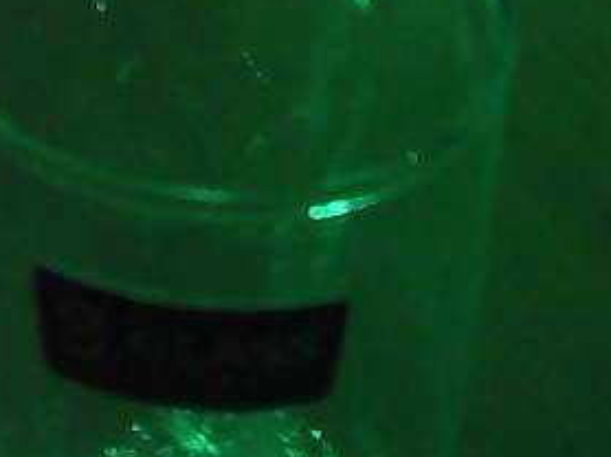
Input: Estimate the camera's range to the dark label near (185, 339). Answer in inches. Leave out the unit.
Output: 3.7
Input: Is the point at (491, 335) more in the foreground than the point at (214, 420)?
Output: No.
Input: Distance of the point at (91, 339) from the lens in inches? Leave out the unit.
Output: 3.8
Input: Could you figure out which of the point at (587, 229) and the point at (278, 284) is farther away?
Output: point at (587, 229)
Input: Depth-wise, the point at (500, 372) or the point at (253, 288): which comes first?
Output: point at (253, 288)
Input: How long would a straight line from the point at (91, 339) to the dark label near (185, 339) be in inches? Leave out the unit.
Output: 0.4
